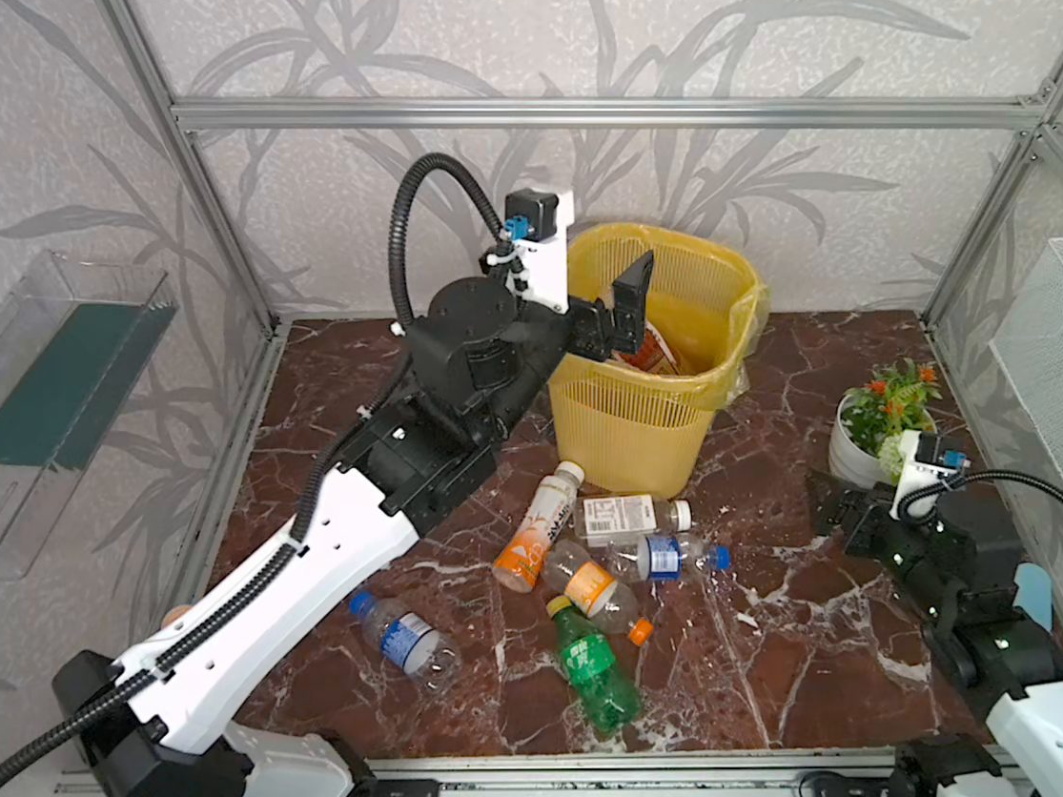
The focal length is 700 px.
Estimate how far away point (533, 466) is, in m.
1.04
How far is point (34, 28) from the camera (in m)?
0.74
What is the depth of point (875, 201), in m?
1.10
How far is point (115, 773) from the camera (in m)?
0.37
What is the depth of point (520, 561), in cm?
88.5
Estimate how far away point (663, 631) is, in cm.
88.6
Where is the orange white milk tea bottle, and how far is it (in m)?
(517, 566), 0.877 m
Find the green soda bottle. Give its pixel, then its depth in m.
(613, 706), 0.773 m
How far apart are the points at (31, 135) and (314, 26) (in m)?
0.34
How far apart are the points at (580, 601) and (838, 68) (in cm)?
77.7
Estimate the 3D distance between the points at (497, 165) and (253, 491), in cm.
59.6
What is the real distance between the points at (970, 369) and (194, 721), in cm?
121.6
